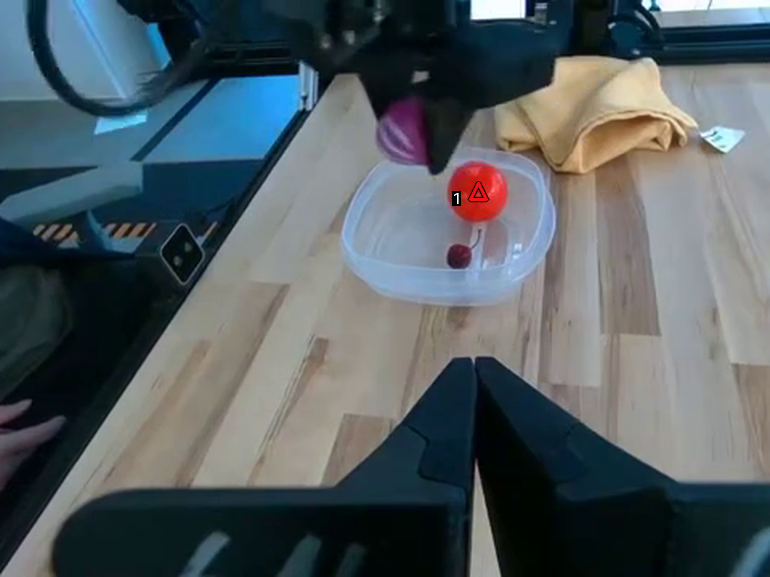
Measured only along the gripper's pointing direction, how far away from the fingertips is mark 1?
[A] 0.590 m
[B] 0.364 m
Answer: B
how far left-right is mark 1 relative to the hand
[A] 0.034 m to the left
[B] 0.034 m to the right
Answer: B
